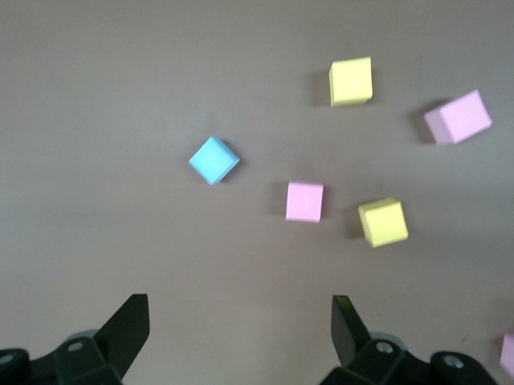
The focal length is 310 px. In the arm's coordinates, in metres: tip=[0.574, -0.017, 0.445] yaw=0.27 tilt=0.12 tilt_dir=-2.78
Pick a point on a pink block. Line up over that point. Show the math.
Pink block: pixel (303, 196)
Spot straight below the gripper: (281, 204)
Offset right in the picture ≈ 0.043 m
Offset up in the picture ≈ 0.023 m
Picture right, in the arm's axes = (cos(yaw), sin(yaw)) = (cos(0.27), sin(0.27)) = (0.964, 0.267)
Picture up, in the arm's axes = (-sin(yaw), cos(yaw)) = (-0.267, 0.964)
Move = offset right × picture right + offset up × picture up = 0.043 × (0.964, 0.267) + 0.023 × (-0.267, 0.964) = (0.035, 0.034) m
Goal = tip + move = (0.574, -0.017) + (0.035, 0.034) = (0.609, 0.017) m
Length of the move = √(0.035² + 0.034²) = 0.049 m
Lined up before moving (within 0.02 m)? 0.049 ≥ 0.02, so no
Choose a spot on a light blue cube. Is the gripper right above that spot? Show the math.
Light blue cube: pixel (214, 160)
Spot straight below the gripper: (281, 204)
Offset right in the picture ≈ -0.114 m
Offset up in the picture ≈ 0.088 m
Picture right, in the arm's axes = (cos(yaw), sin(yaw)) = (cos(0.27), sin(0.27)) = (0.964, 0.267)
Picture up, in the arm's axes = (-sin(yaw), cos(yaw)) = (-0.267, 0.964)
Move = offset right × picture right + offset up × picture up = -0.114 × (0.964, 0.267) + 0.088 × (-0.267, 0.964) = (-0.133, 0.054) m
Goal = tip + move = (0.574, -0.017) + (-0.133, 0.054) = (0.441, 0.037) m
Length of the move = √((-0.133)² + 0.054²) = 0.144 m
Lined up (within 0.02 m)? 0.144 ≥ 0.02, so no
